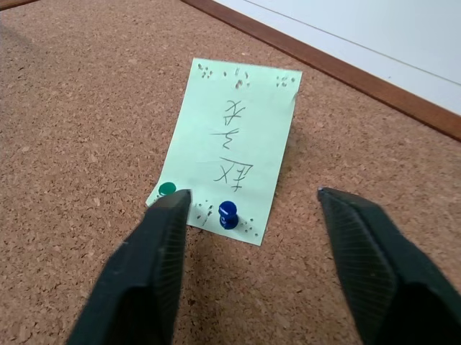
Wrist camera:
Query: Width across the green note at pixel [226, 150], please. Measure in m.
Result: roughly 0.050 m
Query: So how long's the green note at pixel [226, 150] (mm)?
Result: roughly 71 mm
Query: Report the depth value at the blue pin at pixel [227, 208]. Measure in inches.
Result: roughly 4.1 in
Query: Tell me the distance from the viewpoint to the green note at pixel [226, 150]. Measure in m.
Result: roughly 0.124 m
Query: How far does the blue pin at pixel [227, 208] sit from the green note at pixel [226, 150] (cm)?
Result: roughly 3.0 cm
